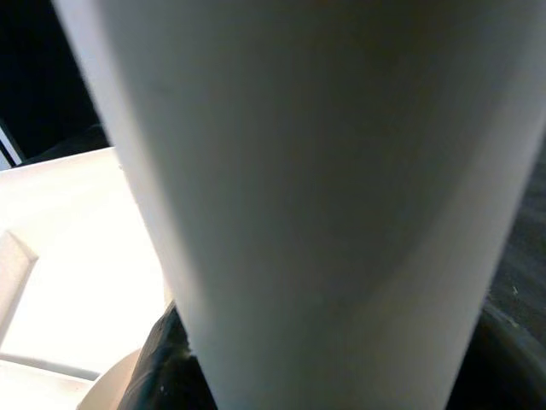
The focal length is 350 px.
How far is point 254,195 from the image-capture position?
0.05m

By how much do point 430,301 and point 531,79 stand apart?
0.03 metres

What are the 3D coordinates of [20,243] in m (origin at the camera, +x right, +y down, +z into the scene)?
(-0.238, 0.040, 0.323)

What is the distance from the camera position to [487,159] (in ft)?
0.15

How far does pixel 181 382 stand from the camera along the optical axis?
6.1 centimetres

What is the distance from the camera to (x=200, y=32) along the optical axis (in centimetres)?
3.8

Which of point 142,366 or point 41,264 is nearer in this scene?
point 142,366

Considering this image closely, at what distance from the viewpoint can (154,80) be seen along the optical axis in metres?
0.04

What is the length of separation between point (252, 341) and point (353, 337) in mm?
17

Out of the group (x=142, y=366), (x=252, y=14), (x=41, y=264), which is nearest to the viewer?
(x=252, y=14)

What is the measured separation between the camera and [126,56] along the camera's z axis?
0.139 ft

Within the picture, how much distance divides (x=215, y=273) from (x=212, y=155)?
19 mm

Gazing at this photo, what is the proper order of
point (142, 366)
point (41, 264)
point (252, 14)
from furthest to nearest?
point (41, 264) > point (142, 366) > point (252, 14)

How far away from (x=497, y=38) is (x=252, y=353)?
5.8cm

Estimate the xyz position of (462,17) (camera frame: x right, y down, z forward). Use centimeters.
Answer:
(2.1, -2.0, 3.8)

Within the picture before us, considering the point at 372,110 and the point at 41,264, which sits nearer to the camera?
the point at 372,110

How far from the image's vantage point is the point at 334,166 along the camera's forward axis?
43 millimetres

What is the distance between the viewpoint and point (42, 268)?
32.6 centimetres

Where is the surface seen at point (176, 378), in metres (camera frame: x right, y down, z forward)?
(-0.017, 0.031, 0.061)

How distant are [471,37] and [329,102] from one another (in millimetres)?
18

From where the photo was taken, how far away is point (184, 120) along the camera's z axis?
43 mm
